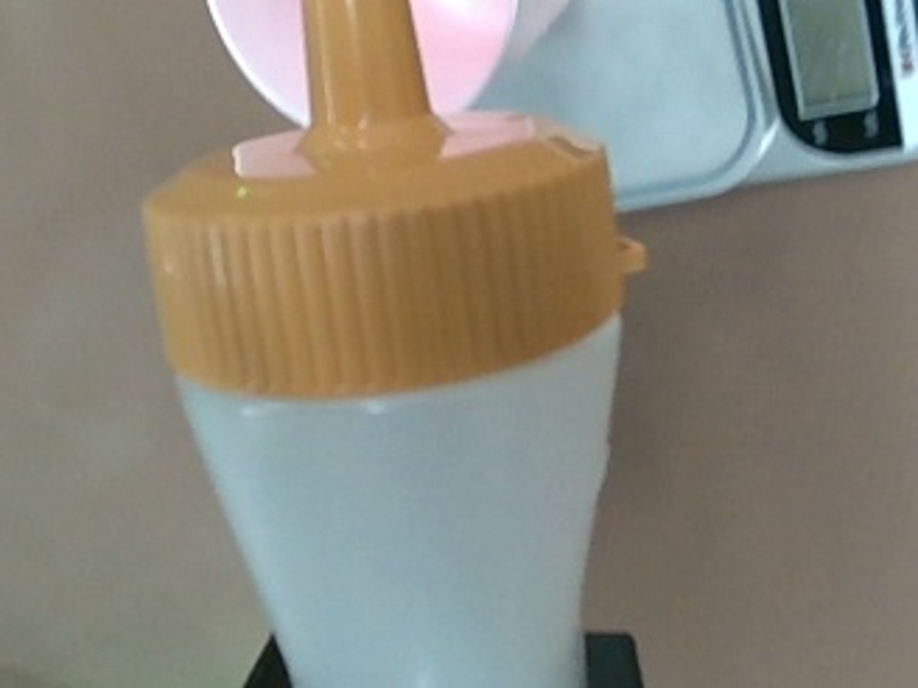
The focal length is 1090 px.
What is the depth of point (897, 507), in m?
0.37
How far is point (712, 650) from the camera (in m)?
0.43
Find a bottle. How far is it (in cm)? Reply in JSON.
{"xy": [390, 281], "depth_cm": 9.1}
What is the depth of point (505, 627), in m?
0.11
